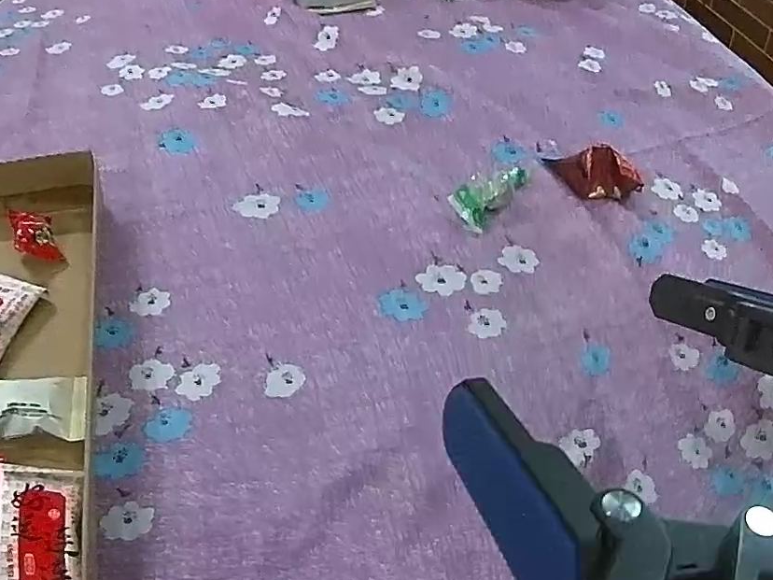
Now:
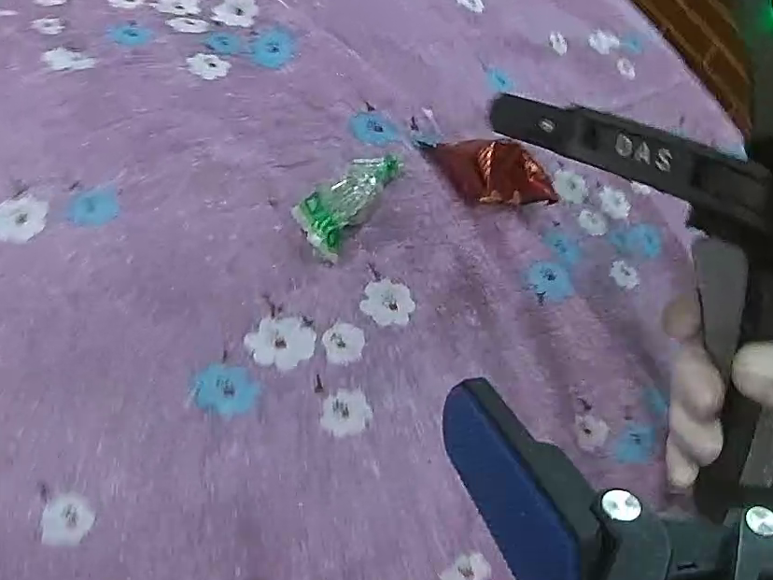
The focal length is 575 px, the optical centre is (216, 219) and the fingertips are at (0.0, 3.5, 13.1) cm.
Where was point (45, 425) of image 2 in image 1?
[274, 323]
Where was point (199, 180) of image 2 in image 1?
[385, 185]
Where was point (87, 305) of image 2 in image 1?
[307, 256]
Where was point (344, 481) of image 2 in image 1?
[486, 367]
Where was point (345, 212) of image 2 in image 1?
[486, 198]
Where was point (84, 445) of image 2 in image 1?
[301, 335]
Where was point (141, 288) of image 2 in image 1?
[345, 246]
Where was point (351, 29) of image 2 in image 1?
[493, 89]
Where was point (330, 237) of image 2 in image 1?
[476, 216]
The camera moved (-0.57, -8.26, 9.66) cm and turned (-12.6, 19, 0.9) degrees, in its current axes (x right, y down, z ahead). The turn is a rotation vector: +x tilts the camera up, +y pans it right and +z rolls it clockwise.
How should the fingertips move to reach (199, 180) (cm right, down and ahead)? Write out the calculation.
In image 1: (385, 185)
Lens distortion: small
Corrected for the turn = (385, 185) rotated by (12.6, -19, -0.9) degrees = (190, 56)
Shift in y = 56 − 180 = -124 px
Pixels from centre = 56 − 219 = -163 px
Depth = (focal length × move down − pixels from centre × move ahead) ÷ shift = (575 × (-8.26) − (-163) × 9.66) ÷ (-124) = (-4749.5 − (-1574.58)) ÷ (-124) = -3174.92 ÷ (-124) = 25.6 cm
Right of the camera = (x − centre x) × depth ÷ focal length = (199 − 216) × 25.6 ÷ 575 = -0.8 cm
Down from the camera = (y − centre y) × depth ÷ focal length = (180 − 219) × 25.6 ÷ 575 = -1.7 cm
From the fingertips = (right, down, depth) − fingertips = (-0.8, -1.7, 25.6) − (0.0, 3.5, 13.1) = (-0.8, -5.2, 12.5) cm
Between the fingers? no
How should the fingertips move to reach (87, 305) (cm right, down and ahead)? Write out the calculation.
In image 1: (307, 256)
Lens distortion: small
Corrected for the turn = (307, 256) rotated by (12.6, -19, -0.9) degrees = (113, 128)
Shift in y = 128 − 305 = -177 px
Pixels from centre = 128 − 219 = -91 px
Depth = (focal length × move down − pixels from centre × move ahead) ÷ shift = (575 × (-8.26) − (-91) × 9.66) ÷ (-177) = (-4749.5 − (-879.06)) ÷ (-177) = -3870.44 ÷ (-177) = 21.9 cm
Right of the camera ≈ -5.0 cm
Down from the camera ≈ 3.4 cm
From the fingertips = (right, down, depth) − fingertips = (-5.0, 3.4, 21.9) − (0.0, 3.5, 13.1) = (-5.0, -0.1, 8.8) cm
Between the fingers? no
